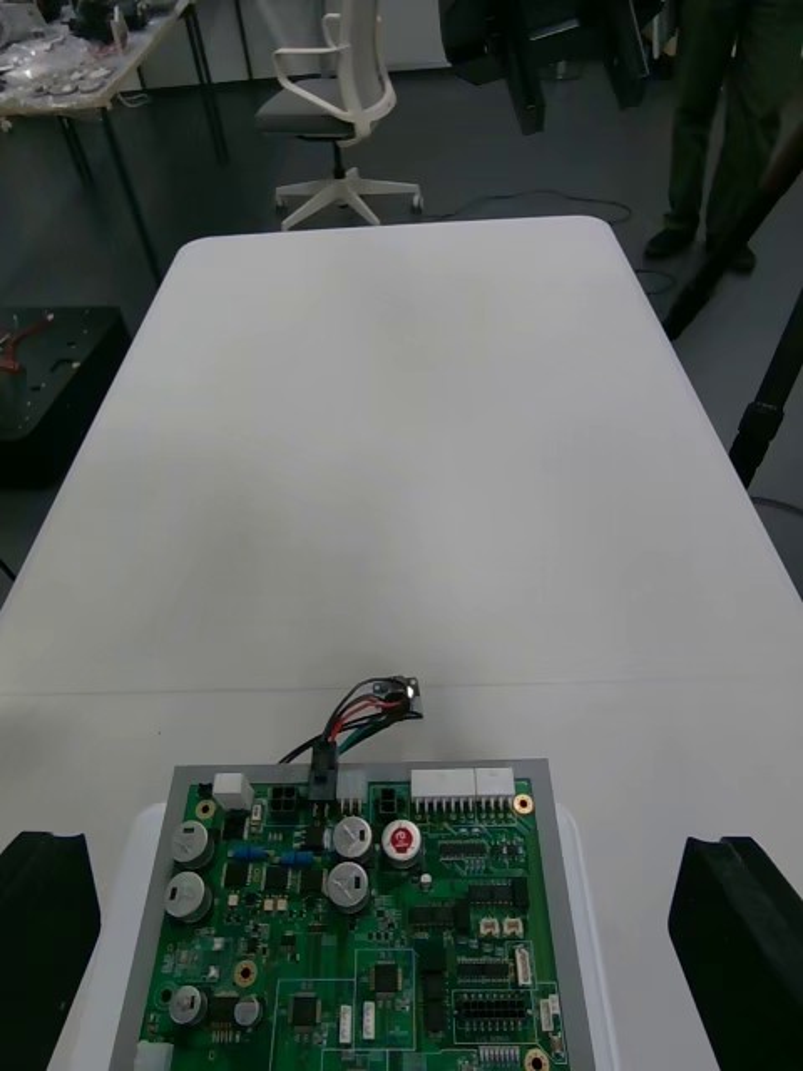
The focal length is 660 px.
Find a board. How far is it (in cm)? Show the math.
Location: (452, 939)
Edge pixels: (163, 923), (549, 923)
Size in pixels = 549 - 163 = 386 px
Actual size ≈ 17.1 cm
Depth = focal length · actual size / size in pixels = 660 · 17.1 / 386 = 29.2 cm
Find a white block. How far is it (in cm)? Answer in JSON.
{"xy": [226, 790], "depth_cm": 30.9}
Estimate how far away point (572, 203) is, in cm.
282.6
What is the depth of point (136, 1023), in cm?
26.4
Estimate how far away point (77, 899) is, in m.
0.09
